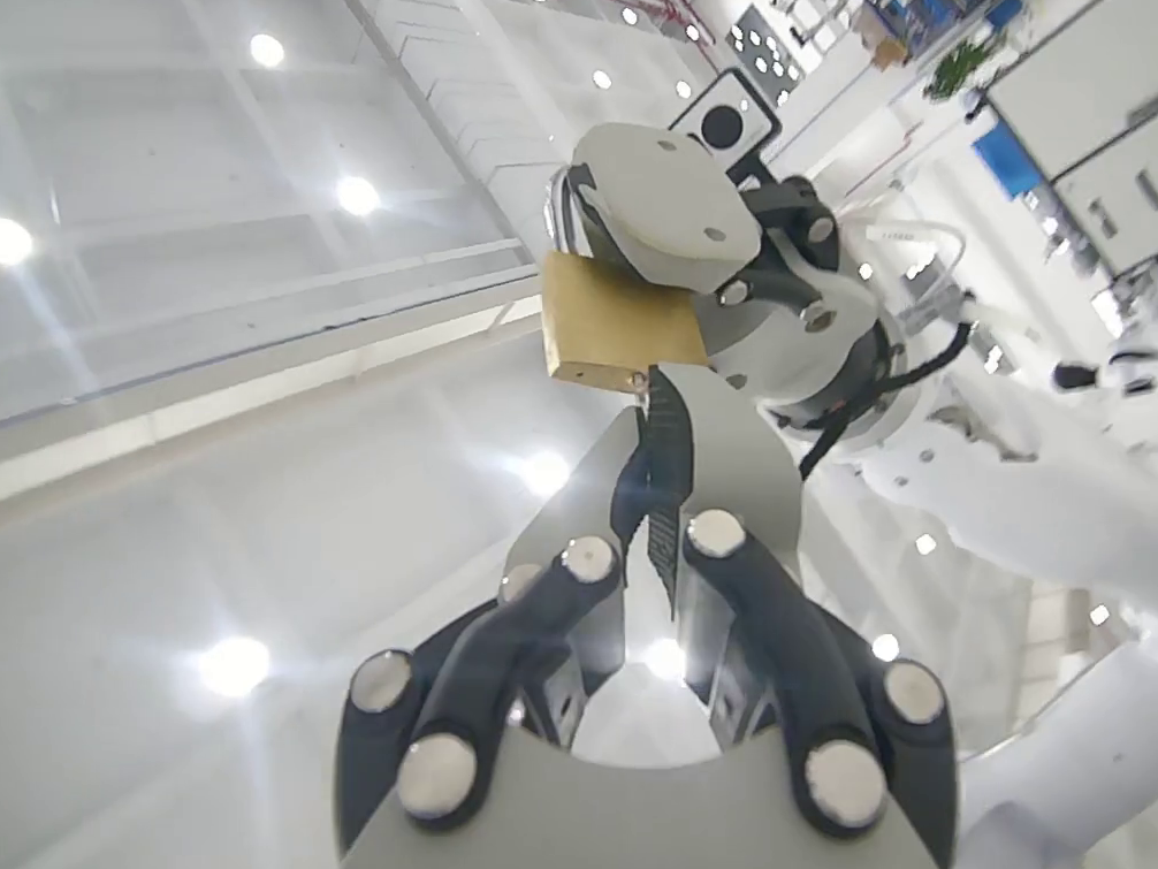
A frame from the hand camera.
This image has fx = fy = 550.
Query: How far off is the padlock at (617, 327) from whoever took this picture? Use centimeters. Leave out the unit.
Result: 13.1
